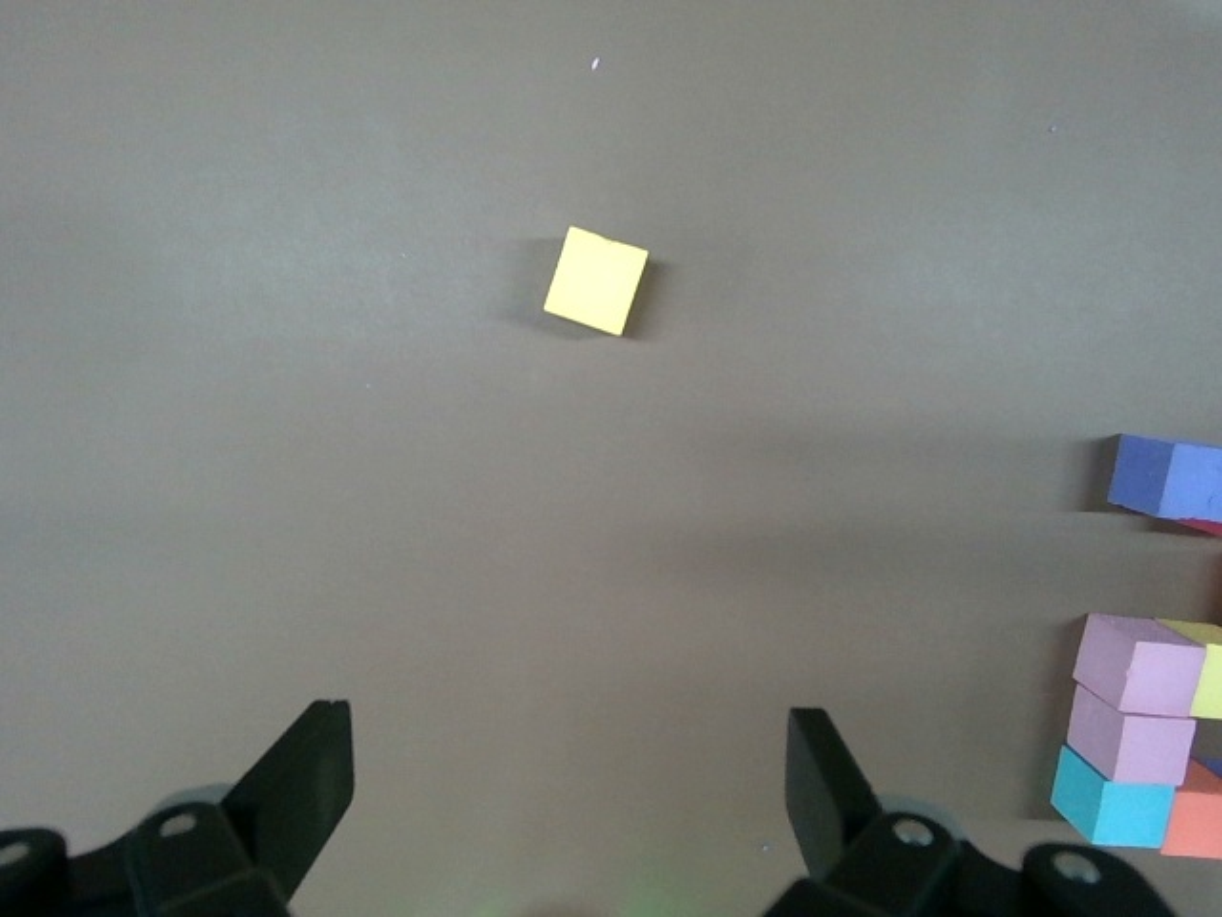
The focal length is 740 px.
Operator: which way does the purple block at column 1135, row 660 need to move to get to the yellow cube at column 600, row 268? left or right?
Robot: left
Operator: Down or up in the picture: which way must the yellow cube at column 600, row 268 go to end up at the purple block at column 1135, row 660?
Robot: down
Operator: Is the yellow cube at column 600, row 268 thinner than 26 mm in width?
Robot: no
